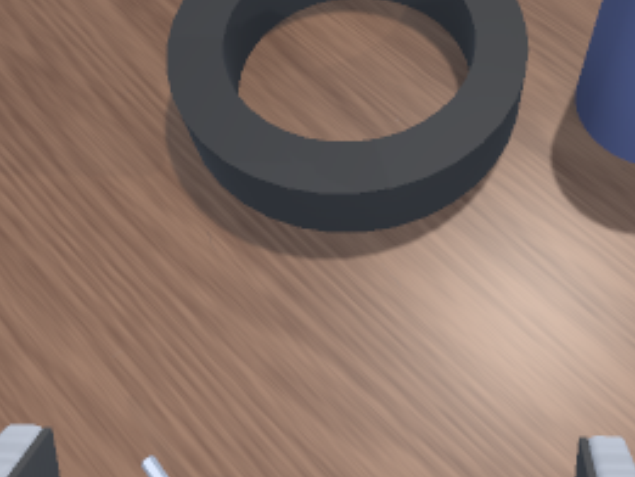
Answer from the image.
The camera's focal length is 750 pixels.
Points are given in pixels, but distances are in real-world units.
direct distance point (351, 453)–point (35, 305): 9.5 cm
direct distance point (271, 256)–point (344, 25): 8.8 cm
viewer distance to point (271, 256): 22.3 cm
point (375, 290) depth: 21.5 cm
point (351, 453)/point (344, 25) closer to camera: point (351, 453)
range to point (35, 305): 22.6 cm
